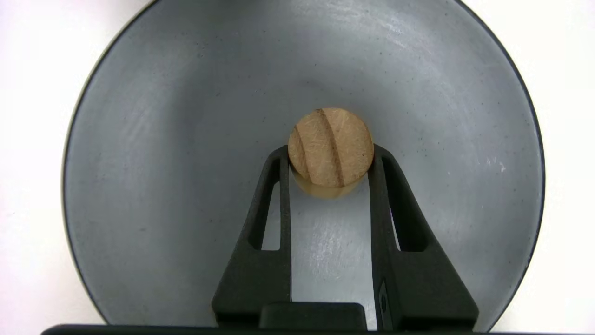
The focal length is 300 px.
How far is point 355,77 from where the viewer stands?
16.7cm

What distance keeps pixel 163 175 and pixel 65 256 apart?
78 millimetres

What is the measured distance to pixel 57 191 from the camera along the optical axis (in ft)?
0.55

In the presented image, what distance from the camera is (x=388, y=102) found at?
16.8 centimetres

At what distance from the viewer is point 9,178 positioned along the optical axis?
166mm

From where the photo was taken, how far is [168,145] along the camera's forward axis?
16.0 centimetres

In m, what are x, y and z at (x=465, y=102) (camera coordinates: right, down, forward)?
(0.090, -0.038, 0.165)

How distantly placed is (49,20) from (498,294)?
0.959 ft

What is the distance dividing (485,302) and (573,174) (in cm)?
9.5

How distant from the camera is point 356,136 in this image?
127 millimetres

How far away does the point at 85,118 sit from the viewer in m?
0.15

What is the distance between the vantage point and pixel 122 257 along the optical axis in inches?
6.24

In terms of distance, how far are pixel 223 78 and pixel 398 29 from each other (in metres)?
0.10

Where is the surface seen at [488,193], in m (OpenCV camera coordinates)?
(0.106, 0.012, 0.169)

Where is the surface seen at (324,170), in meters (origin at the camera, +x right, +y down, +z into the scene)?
(0.010, -0.001, 0.125)

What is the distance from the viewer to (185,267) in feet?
0.53

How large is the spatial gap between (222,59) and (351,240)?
0.12 meters

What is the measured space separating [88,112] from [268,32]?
10.1cm
